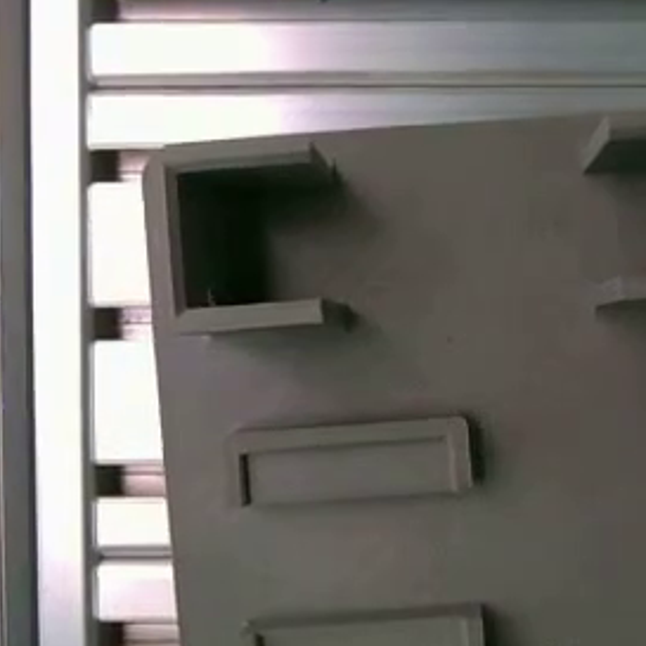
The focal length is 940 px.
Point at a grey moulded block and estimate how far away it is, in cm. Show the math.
Position in the image: (221, 192)
Endpoints: (237, 142), (252, 330)
Size in the image = √((252 − 237)² + (330 − 142)²) = 189 px
Real size ≈ 3.9 cm
Depth = focal length × real size / size in the image = 940 × 3.9 / 189 = 19.4 cm
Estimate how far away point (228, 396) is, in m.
0.230
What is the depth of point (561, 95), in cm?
23.6
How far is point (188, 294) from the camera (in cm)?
19.3
